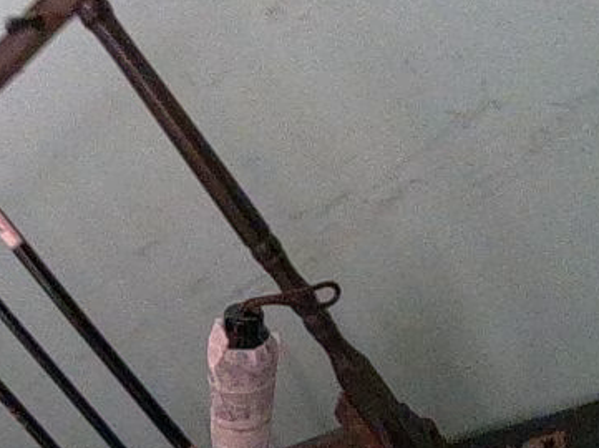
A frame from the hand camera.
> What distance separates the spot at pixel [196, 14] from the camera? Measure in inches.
The camera is 14.5 in from the spot at pixel [196, 14].
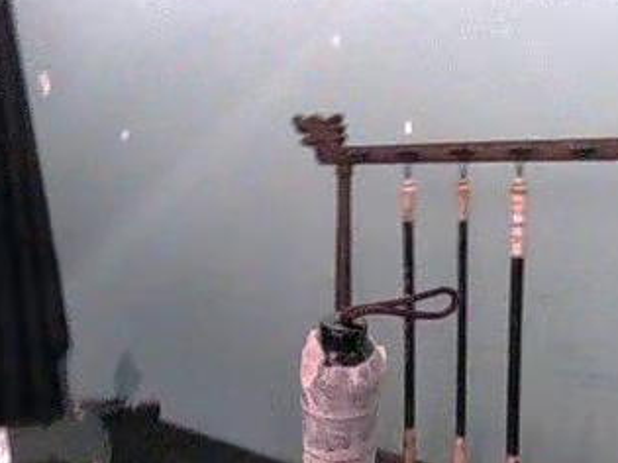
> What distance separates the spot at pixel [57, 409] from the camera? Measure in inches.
The camera is 44.5 in from the spot at pixel [57, 409].
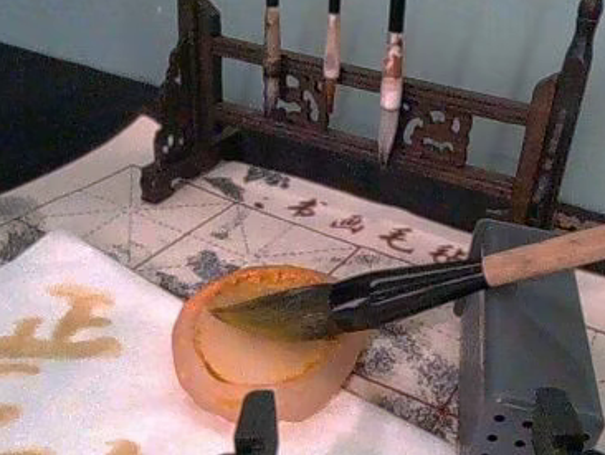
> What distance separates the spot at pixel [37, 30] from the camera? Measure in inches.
The camera is 29.5 in from the spot at pixel [37, 30].
